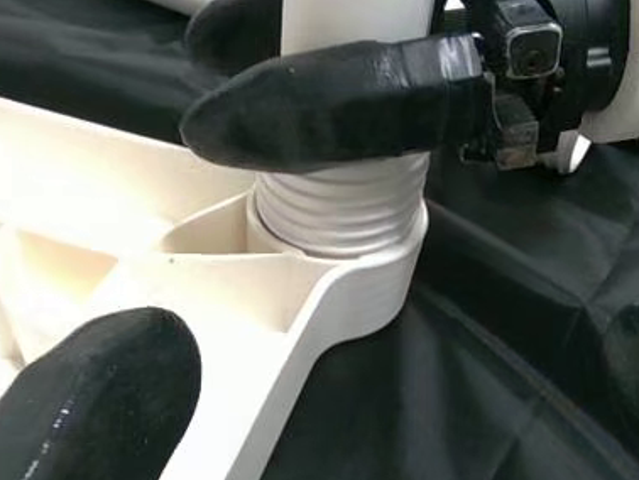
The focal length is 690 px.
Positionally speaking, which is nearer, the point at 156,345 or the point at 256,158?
the point at 156,345

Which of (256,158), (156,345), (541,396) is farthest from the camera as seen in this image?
(541,396)

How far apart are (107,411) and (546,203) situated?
23.7 cm

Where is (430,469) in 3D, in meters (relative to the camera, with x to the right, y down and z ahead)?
(0.032, 0.065, 0.190)

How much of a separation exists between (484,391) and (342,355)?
0.153ft

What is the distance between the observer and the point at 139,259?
0.198 m

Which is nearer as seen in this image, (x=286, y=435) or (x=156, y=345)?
(x=156, y=345)

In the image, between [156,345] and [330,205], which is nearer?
[156,345]

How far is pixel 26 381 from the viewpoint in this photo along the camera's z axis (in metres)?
0.074

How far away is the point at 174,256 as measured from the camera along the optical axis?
200 millimetres

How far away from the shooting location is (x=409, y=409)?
8.16 inches

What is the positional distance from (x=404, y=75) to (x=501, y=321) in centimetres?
11.8

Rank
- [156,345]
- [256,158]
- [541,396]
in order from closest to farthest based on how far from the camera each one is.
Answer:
[156,345], [256,158], [541,396]

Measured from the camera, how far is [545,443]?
0.200 meters

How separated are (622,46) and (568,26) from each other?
0.049ft

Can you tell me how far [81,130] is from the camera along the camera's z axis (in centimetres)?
22.8

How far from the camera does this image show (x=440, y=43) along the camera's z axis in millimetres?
153

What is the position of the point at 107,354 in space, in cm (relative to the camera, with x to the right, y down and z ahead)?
(-2.4, 1.3, 7.8)

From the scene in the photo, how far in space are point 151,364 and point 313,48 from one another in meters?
0.103

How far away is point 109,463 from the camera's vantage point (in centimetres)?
7.1

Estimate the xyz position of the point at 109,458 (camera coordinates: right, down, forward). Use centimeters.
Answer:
(-2.2, 2.3, 7.1)

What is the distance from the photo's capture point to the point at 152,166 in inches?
8.98
